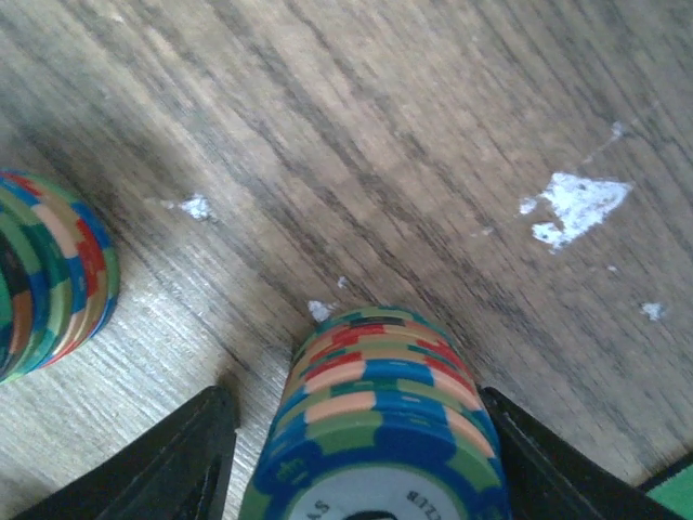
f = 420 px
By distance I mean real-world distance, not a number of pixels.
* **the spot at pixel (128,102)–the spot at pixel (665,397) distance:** 133 millimetres
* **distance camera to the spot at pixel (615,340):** 94 millimetres
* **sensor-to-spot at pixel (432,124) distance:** 81 millimetres
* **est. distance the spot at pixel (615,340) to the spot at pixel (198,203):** 95 millimetres
